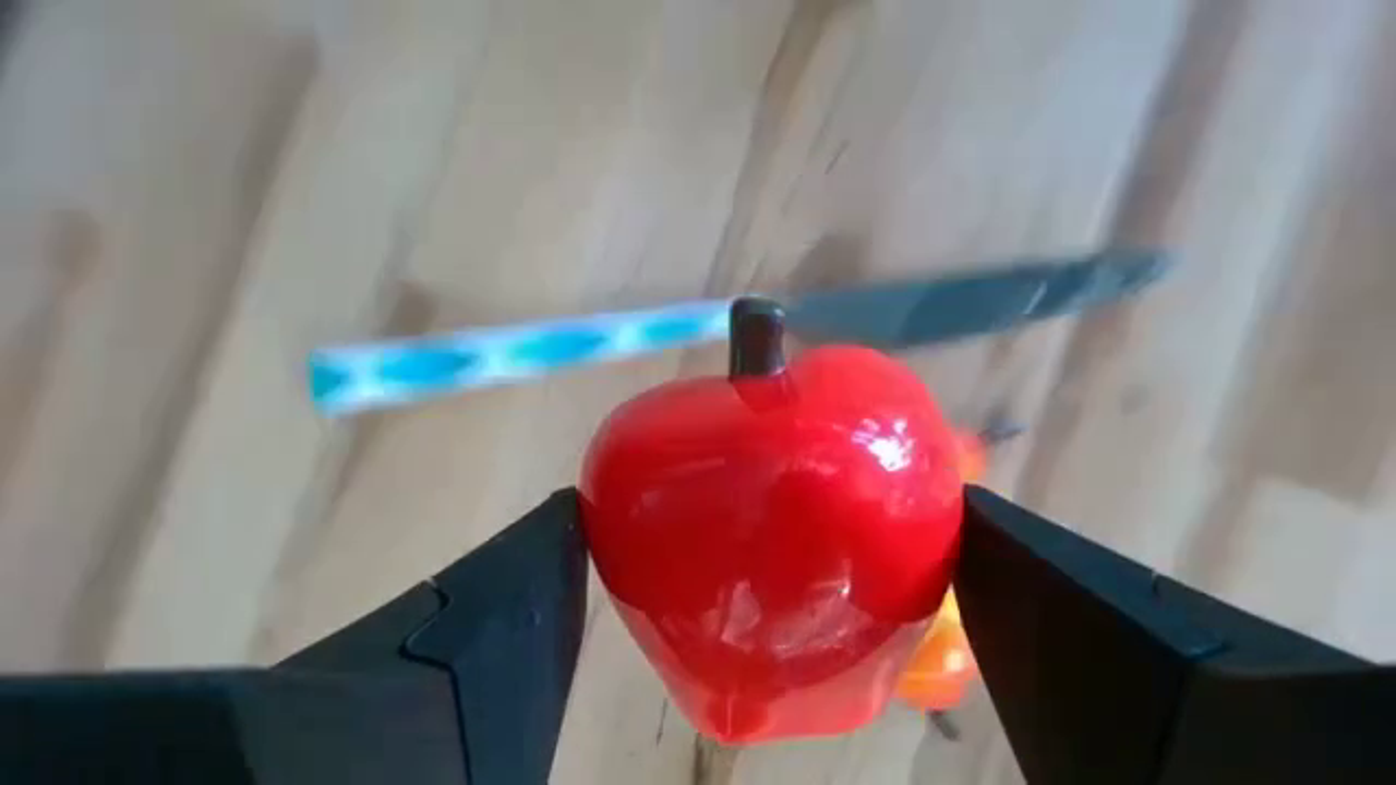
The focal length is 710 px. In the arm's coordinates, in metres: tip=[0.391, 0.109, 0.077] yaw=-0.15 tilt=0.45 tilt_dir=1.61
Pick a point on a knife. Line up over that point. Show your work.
Knife: at (895, 315)
Going straight down, the gripper lands at: (780, 512)
Offset right in the image: about 0.030 m
Offset up in the image: about 0.046 m
Image right, in the arm's axes = (cos(yaw), sin(yaw)) = (cos(-0.15), sin(-0.15)) = (0.989, -0.149)
Image up, in the arm's axes = (-sin(yaw), cos(yaw)) = (0.149, 0.989)
Move = offset right * image right + offset up * image up = 0.030 * (0.989, -0.149) + 0.046 * (0.149, 0.989) = (0.037, 0.041) m
New position = tip + move = (0.391, 0.109) + (0.037, 0.041) = (0.428, 0.150) m
Length of the move = sqrt(0.037^2 + 0.041^2) = 0.055 m
Lined up already (within 0.02 m)? 0.055 >= 0.02, so no
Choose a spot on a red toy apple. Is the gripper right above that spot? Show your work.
Red toy apple: at (773, 472)
Going straight down, the gripper lands at: (780, 512)
Offset right in the image: about -0.001 m
Offset up in the image: about 0.007 m
Image right, in the arm's axes = (cos(yaw), sin(yaw)) = (cos(-0.15), sin(-0.15)) = (0.989, -0.149)
Image up, in the arm's axes = (-sin(yaw), cos(yaw)) = (0.149, 0.989)
Move = offset right * image right + offset up * image up = -0.001 * (0.989, -0.149) + 0.007 * (0.149, 0.989) = (0.000, 0.007) m
New position = tip + move = (0.391, 0.109) + (0.000, 0.007) = (0.391, 0.116) m
Length of the move = sqrt(0.000^2 + 0.007^2) = 0.007 m
Lined up (within 0.02 m)? 0.007 < 0.02, so yes
